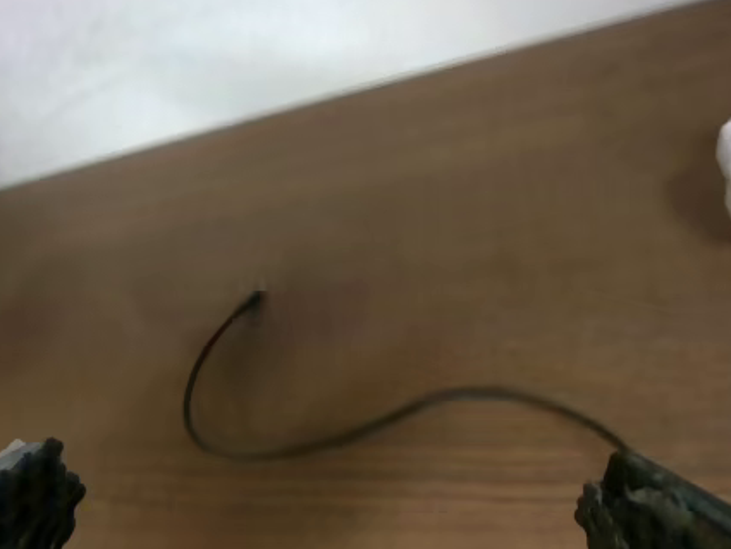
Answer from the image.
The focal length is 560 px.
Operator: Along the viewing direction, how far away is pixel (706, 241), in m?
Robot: ~0.350 m
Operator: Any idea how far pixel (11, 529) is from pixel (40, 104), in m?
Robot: ~0.674 m
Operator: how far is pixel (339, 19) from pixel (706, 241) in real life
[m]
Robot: ~0.370 m
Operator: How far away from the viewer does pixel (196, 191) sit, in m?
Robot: ~0.564 m
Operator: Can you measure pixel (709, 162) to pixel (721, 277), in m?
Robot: ~0.099 m
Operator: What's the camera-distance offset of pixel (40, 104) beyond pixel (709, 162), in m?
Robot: ~0.232 m
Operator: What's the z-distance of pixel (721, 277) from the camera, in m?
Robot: ~0.333 m
